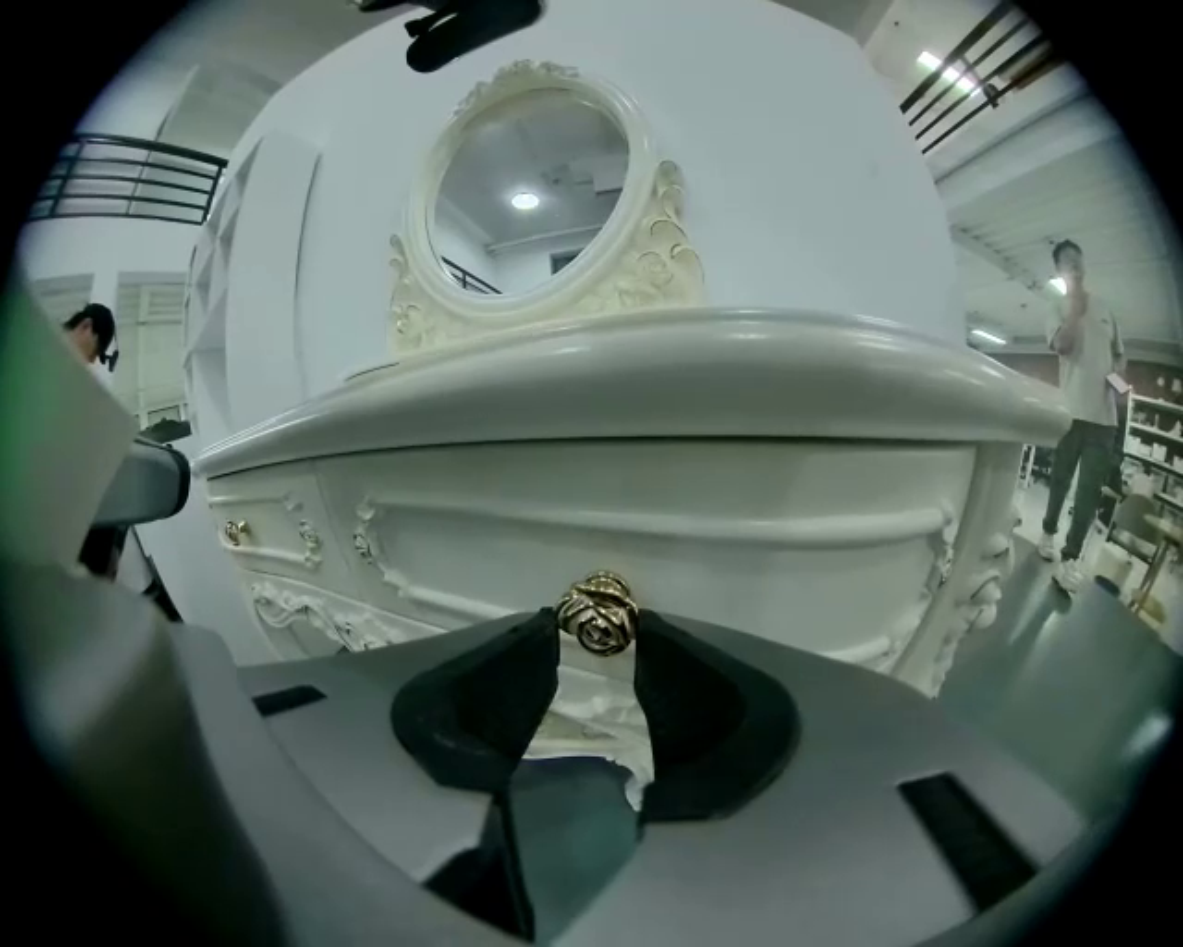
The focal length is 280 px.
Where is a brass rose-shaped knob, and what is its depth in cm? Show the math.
Pixel: (597, 609)
Opposite edges: (579, 641), (626, 584)
Span in the image = sqrt((626 - 579)^2 + (641 - 584)^2) = 74 px
Actual span: about 2.3 cm
Depth = focal length * actual span / span in the image = 280 * 2.3 / 74 = 8.7 cm
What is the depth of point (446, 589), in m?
0.112
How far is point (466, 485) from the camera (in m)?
0.091
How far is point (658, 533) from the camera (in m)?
0.079
